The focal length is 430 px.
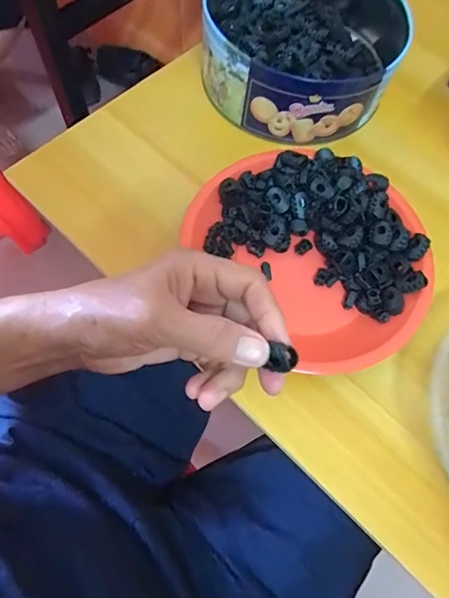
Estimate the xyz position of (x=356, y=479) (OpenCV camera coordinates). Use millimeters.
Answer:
(98, 134, 330)

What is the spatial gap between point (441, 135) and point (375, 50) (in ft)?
0.375

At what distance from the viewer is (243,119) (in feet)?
1.325

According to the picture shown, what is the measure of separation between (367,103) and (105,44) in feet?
3.115

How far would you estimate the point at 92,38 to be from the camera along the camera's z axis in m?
1.057

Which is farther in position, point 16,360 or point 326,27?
point 326,27

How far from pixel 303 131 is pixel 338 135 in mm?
42

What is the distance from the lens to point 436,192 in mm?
409

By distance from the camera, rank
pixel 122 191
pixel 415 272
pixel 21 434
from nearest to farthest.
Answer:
pixel 415 272
pixel 21 434
pixel 122 191

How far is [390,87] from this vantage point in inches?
16.97

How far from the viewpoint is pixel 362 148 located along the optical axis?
1.366ft

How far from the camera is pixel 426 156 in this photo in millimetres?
418

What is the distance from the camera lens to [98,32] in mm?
1048

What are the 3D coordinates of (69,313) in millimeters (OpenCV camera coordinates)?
(-86, 8, 239)

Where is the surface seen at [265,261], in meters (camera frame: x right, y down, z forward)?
(0.035, -0.031, 0.361)

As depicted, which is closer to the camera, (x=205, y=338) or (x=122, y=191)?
(x=205, y=338)

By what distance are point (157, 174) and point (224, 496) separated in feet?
1.038

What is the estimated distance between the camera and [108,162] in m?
0.413

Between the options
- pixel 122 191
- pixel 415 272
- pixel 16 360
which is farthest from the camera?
pixel 122 191

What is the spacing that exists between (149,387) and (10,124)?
71.9cm

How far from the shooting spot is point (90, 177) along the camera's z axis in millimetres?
415

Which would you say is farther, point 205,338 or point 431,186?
point 431,186

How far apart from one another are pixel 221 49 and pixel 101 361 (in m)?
0.286
